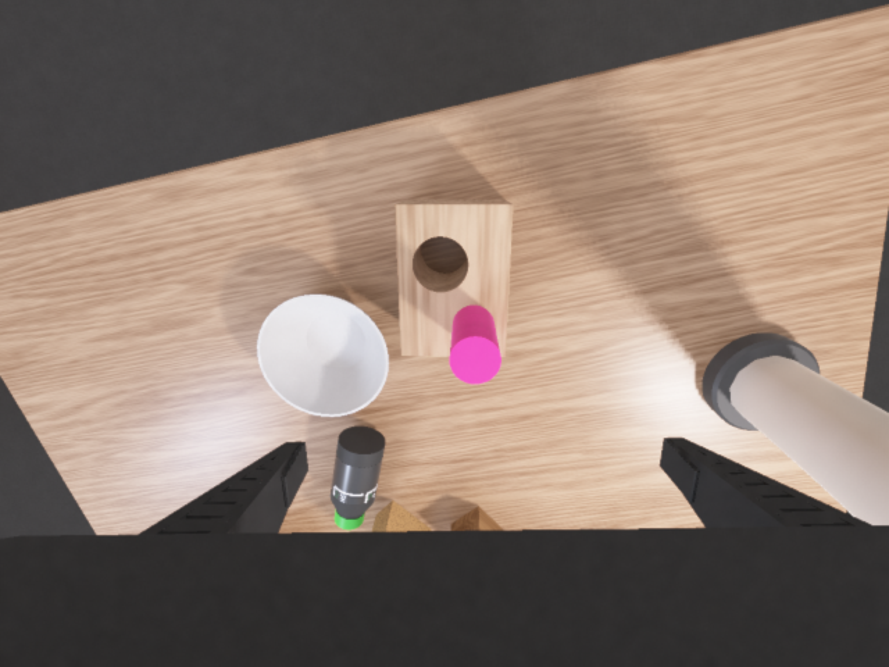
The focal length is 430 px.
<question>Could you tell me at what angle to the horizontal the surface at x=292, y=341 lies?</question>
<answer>Approximately 50°.</answer>
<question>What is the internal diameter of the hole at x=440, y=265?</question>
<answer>Approximately 40 millimeters.</answer>
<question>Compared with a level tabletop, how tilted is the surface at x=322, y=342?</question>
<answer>Approximately 0°.</answer>
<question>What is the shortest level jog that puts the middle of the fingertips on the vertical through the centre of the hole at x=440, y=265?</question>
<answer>Approximately 24 millimeters.</answer>
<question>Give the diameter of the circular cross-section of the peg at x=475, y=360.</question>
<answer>Approximately 31 millimeters.</answer>
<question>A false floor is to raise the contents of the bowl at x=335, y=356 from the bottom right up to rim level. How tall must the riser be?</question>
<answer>Approximately 39 millimeters.</answer>
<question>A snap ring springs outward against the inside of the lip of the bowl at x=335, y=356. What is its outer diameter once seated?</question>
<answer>Approximately 106 millimeters.</answer>
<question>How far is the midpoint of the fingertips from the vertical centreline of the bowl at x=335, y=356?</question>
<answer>Approximately 145 millimeters.</answer>
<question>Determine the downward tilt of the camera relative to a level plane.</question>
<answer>Approximately 70°.</answer>
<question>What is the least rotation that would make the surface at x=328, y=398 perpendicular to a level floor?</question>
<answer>Approximately 31°.</answer>
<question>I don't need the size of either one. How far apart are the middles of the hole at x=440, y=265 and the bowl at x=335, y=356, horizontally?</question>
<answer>Approximately 130 millimeters.</answer>
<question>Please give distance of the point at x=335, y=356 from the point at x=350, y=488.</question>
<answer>Approximately 125 millimeters.</answer>
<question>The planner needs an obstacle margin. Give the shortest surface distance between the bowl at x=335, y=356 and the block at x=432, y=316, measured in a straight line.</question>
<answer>Approximately 15 millimeters.</answer>
